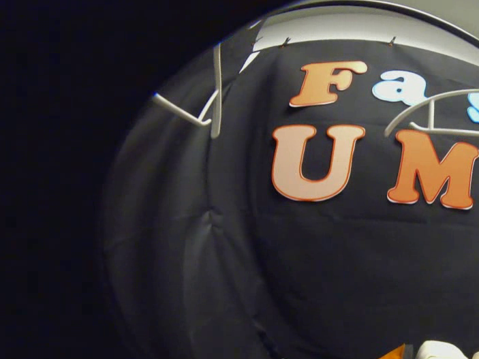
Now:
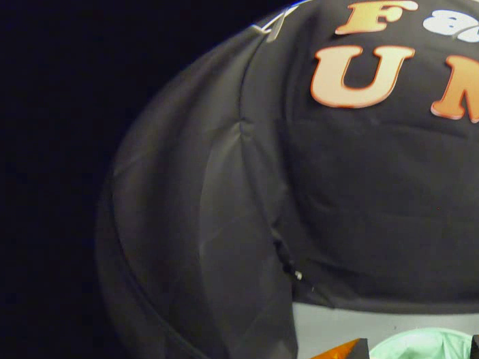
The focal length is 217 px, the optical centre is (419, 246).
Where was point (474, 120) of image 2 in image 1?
[429, 201]
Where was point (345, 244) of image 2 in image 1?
[326, 334]
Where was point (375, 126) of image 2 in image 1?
[337, 221]
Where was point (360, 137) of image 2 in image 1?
[324, 231]
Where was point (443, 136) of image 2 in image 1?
[402, 224]
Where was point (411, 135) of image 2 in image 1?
[371, 226]
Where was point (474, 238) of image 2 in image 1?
[450, 314]
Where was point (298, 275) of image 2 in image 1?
out of view
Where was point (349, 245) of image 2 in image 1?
[330, 334]
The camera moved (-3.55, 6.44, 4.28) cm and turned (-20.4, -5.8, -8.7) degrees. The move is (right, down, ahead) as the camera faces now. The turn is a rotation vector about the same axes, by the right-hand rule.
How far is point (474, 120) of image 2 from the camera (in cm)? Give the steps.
In image 1: (429, 201)
Lens distortion: too large to triangulate
Depth by eye ≈ 60.7 cm
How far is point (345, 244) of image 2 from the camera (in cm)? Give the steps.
In image 1: (326, 334)
Lens distortion: too large to triangulate
Depth by eye ≈ 88.8 cm
